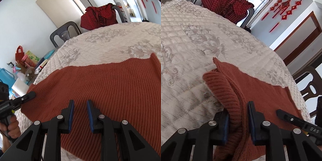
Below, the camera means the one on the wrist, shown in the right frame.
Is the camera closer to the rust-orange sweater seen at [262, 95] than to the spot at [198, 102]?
no

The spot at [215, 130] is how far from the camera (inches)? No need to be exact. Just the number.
3

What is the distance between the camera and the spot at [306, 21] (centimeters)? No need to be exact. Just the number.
193

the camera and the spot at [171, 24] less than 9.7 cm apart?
no

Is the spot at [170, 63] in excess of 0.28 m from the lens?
no

